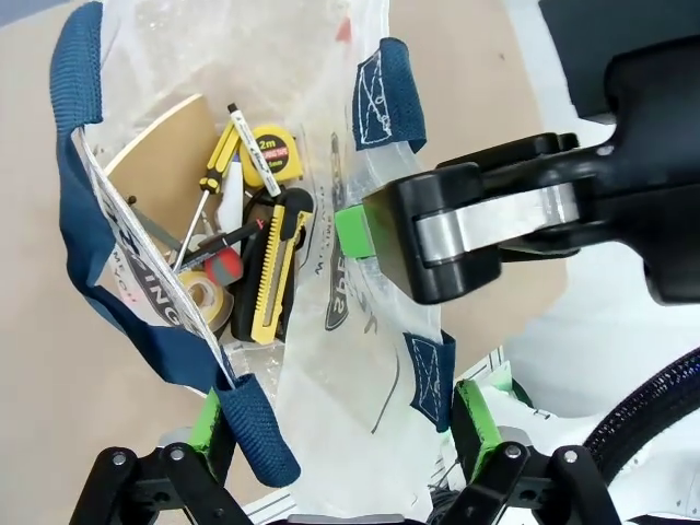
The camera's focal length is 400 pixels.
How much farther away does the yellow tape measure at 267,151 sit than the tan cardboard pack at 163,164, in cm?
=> 6.3
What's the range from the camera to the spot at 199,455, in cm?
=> 9.1
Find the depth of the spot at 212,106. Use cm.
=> 35.2
